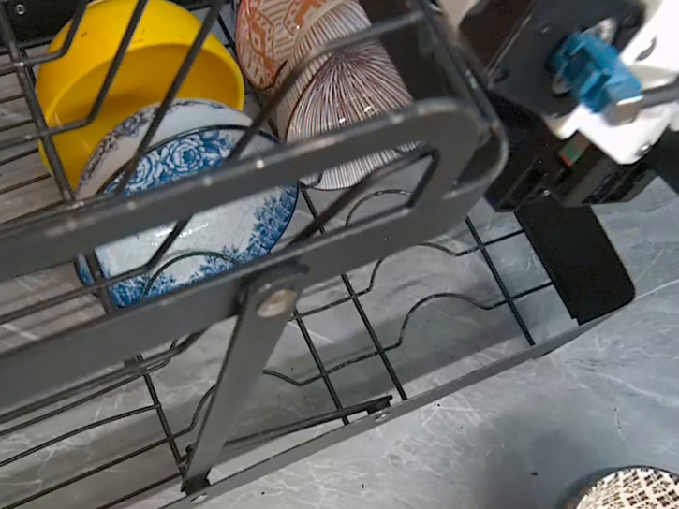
In camera coordinates, the yellow bowl located at column 131, row 70 has a depth of 29.8cm.
The range offset of the orange bowl located at column 295, row 2 beyond the spot at column 448, row 121 is 23.0cm.
The camera's distance to the spot at column 27, row 506 comes out to 29.3cm.
By my estimate, the spot at column 590, row 402 is 40.6cm from the camera.
Of the spot at column 374, row 427 and the spot at column 461, row 163, the one in front from the camera's view is the spot at column 461, row 163.
Relative to the camera, the spot at column 392, row 362 sits at a depth of 38.2cm.
The segment joining the spot at column 488, row 440 and the yellow bowl located at column 131, row 70 has a length of 27.2cm.
